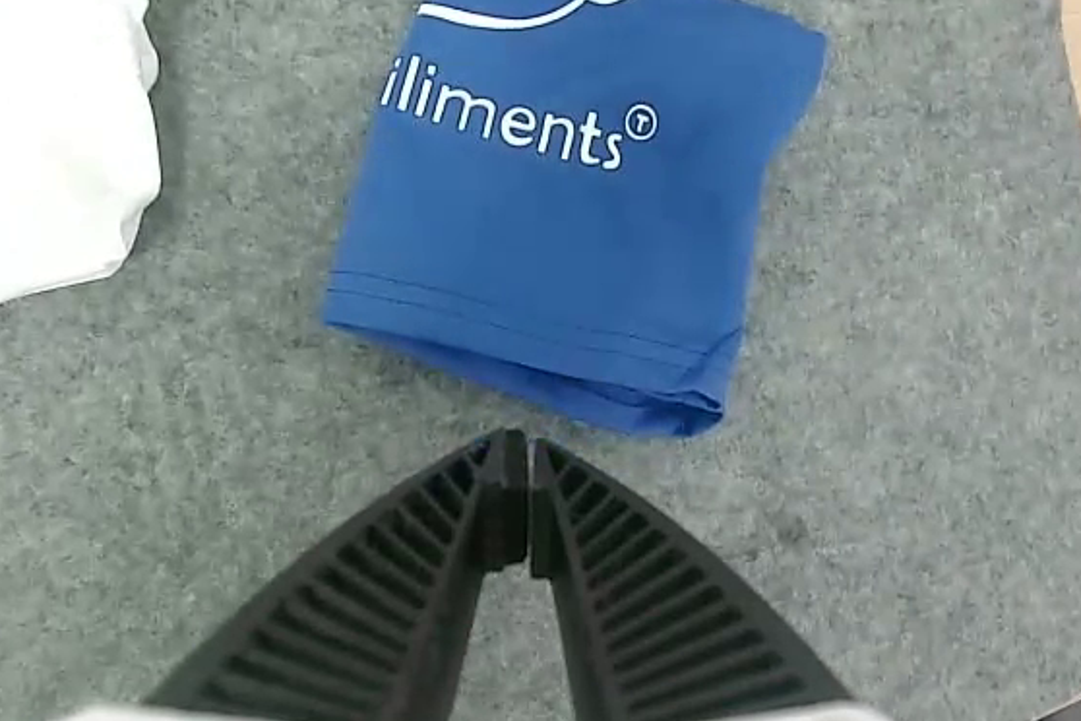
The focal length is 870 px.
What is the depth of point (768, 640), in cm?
9.0
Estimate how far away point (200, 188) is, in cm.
28.0
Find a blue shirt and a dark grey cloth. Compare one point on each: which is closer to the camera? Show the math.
Blue shirt: at (587, 109), depth ≈ 29.0 cm
Dark grey cloth: at (930, 473), depth ≈ 34.1 cm
Depths: 29.0 < 34.1
Closer to the camera: blue shirt
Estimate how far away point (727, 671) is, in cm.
8.6
